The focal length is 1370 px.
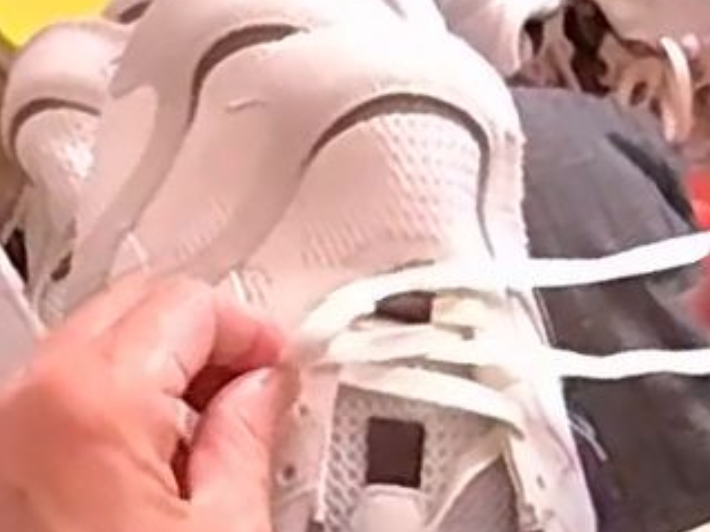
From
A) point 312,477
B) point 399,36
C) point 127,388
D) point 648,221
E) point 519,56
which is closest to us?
point 127,388

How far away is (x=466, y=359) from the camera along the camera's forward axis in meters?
0.37

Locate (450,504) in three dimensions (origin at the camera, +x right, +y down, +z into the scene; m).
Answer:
(0.025, 0.064, 0.367)

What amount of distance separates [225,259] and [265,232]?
1.4 cm

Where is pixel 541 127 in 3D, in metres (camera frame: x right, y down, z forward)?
(0.061, -0.045, 0.453)

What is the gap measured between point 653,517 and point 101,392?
0.703 feet

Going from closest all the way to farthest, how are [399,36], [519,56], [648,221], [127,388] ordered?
[127,388]
[399,36]
[648,221]
[519,56]

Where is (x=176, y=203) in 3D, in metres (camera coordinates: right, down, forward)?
(-0.052, -0.018, 0.402)

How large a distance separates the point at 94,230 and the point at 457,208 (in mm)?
114

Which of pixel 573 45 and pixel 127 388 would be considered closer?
pixel 127 388

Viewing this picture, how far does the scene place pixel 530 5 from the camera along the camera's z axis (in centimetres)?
83.6

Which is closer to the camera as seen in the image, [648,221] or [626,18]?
[648,221]

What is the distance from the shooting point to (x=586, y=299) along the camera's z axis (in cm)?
42.7

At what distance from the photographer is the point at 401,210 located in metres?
0.37

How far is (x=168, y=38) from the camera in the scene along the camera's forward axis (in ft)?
1.36

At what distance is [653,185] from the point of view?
0.47m

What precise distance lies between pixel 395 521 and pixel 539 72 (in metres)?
0.56

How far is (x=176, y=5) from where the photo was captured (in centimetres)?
41.2

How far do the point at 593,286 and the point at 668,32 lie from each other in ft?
1.52

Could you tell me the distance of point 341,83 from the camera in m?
0.37

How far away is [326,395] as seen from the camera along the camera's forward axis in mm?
357

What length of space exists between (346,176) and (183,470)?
10.6 cm

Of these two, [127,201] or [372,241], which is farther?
[127,201]
